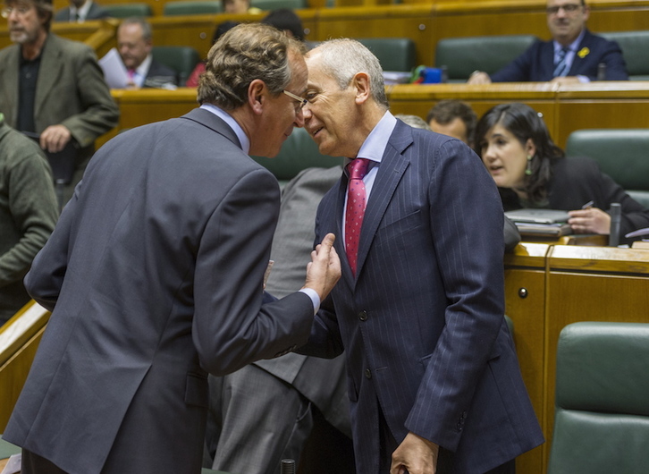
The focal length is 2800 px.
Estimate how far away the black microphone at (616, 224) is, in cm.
692.4
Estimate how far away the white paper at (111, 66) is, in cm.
1147.8
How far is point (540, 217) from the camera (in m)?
6.834
